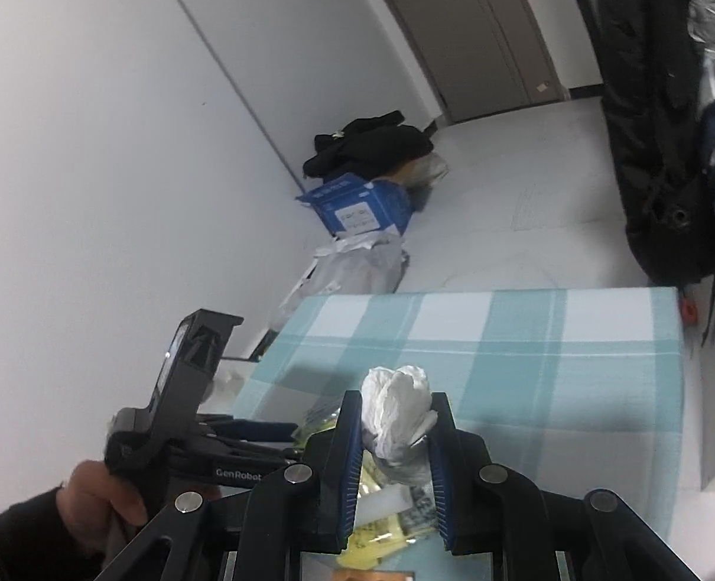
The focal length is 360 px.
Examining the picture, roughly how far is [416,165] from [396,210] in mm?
211

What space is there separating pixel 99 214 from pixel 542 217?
4.371 ft

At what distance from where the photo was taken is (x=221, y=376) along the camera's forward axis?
0.987 meters

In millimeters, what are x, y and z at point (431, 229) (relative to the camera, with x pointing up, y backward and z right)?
(233, -1340, 274)

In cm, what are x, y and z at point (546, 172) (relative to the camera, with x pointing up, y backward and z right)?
(47.4, -123.3, 72.4)

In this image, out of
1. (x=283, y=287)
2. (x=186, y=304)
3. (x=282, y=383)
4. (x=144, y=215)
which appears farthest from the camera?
(x=283, y=287)

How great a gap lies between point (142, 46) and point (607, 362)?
1399 millimetres

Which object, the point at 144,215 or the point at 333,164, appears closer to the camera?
the point at 144,215

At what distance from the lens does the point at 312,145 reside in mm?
1446

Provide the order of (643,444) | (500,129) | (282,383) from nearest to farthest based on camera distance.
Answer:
(643,444), (282,383), (500,129)

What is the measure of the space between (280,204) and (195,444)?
1213 mm

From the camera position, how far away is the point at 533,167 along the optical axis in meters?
1.310

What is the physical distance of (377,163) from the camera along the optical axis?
1227mm

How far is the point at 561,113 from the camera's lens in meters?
1.620

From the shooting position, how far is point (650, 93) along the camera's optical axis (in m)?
0.216

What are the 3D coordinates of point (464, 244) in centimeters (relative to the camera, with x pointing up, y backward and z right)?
(15.4, -115.6, 35.0)

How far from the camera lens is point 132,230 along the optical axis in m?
0.895

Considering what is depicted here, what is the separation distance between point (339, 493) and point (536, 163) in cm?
156.6

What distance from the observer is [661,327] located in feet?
0.633

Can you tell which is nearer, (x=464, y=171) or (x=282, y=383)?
(x=282, y=383)

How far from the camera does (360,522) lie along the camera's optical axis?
0.682ft

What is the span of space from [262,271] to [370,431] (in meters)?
1.191

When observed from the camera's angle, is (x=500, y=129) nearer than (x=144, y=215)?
No
